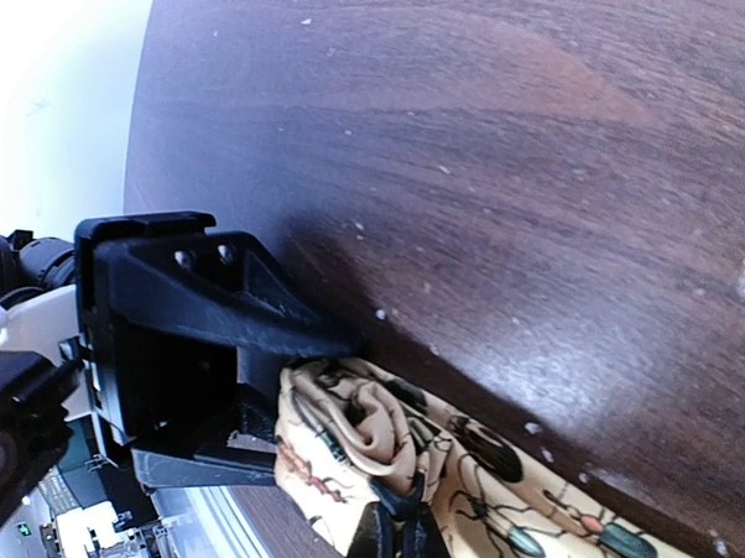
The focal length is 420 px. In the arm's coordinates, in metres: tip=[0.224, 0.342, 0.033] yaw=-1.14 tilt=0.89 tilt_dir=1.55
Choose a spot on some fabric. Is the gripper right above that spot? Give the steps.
Fabric: at (522, 531)
Where the gripper would land: (455, 488)
Error right in the image ≈ 0.026 m
Error up in the image ≈ 0.000 m
Image right, in the arm's axes = (cos(yaw), sin(yaw)) = (cos(-1.14), sin(-1.14)) = (0.418, -0.909)
Image up, in the arm's axes = (-sin(yaw), cos(yaw)) = (0.909, 0.418)
Move = error right × image right + error up × image up = 0.026 × (0.418, -0.909) + 0.000 × (0.909, 0.418) = (0.011, -0.024) m
Target = tip + move = (0.224, 0.342) + (0.011, -0.024) = (0.235, 0.318) m
Distance to move = √(0.011² + (-0.024)²) = 0.026 m
Lined up (within 0.02 m)? 0.026 ≥ 0.02, so no
